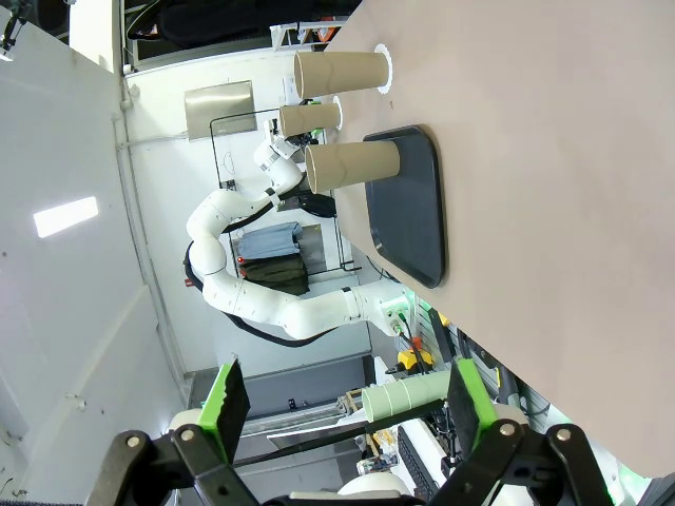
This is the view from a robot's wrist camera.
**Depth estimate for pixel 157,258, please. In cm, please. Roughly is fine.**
407 cm

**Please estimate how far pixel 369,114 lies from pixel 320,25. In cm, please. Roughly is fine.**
251 cm

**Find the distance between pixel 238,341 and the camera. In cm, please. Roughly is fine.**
459 cm

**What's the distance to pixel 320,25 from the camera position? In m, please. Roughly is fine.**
2.68 m

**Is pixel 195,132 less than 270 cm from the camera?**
no

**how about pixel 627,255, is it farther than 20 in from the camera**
no

